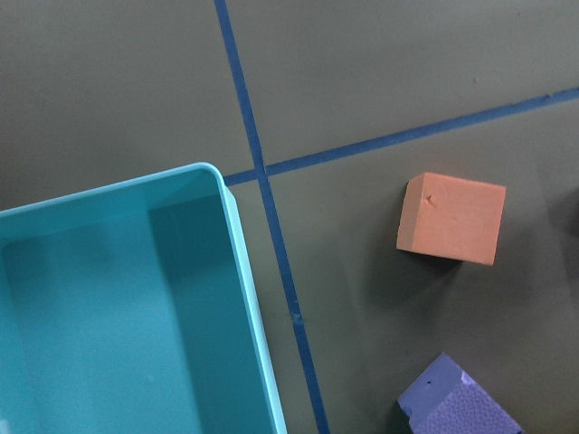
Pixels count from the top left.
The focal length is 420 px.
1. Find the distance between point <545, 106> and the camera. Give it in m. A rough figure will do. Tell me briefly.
I'd say 0.38 m.
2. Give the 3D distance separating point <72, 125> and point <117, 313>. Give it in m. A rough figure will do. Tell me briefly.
Approximately 0.18 m.
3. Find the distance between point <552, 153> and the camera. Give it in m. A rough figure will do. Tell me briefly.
Point <552, 153> sits about 0.38 m away.
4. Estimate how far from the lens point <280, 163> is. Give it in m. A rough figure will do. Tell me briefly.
About 0.38 m from the camera.
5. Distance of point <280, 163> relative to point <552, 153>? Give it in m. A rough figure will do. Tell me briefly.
0.24 m
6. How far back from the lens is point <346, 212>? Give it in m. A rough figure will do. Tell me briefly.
That's 0.38 m.
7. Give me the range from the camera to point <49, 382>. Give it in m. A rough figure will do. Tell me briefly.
Depth: 0.39 m.
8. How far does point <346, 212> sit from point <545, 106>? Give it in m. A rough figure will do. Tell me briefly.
Estimated: 0.20 m.
